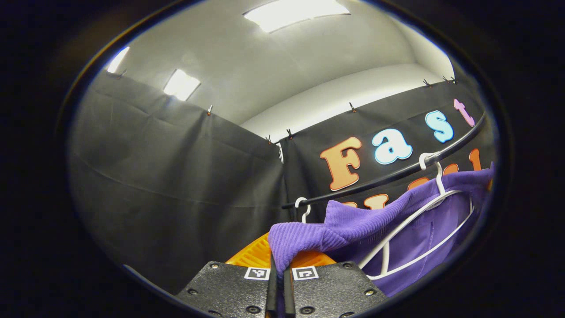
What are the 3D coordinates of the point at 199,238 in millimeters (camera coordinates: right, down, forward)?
(-314, 334, 395)

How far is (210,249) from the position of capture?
1.284 ft

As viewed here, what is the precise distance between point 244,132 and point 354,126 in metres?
0.758

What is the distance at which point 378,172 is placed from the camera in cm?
59.3

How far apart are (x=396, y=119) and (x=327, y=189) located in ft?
2.151

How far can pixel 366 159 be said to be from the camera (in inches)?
26.24

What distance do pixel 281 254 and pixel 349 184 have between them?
27.36 inches

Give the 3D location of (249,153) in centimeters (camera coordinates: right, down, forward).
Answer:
(-20.5, -5.4, 89.2)

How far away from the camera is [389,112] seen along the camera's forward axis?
25.43 inches

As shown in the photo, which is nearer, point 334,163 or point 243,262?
point 243,262

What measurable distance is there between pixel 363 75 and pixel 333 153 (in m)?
1.738

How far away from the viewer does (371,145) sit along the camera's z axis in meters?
0.671

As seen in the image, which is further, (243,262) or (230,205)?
(230,205)

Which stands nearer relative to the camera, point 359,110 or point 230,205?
point 230,205

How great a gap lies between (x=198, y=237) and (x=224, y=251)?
0.397ft

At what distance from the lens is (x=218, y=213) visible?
1.720 ft

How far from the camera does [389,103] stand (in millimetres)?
663

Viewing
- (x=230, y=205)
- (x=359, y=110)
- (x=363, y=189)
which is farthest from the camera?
(x=359, y=110)

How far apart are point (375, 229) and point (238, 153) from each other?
0.818 meters

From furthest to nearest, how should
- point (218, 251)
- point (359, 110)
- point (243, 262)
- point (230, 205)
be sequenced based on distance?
point (359, 110) > point (230, 205) > point (218, 251) > point (243, 262)

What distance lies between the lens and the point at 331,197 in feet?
0.968

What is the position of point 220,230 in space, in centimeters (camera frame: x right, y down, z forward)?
(-25.2, 32.4, 48.1)

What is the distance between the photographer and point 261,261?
8.0 cm
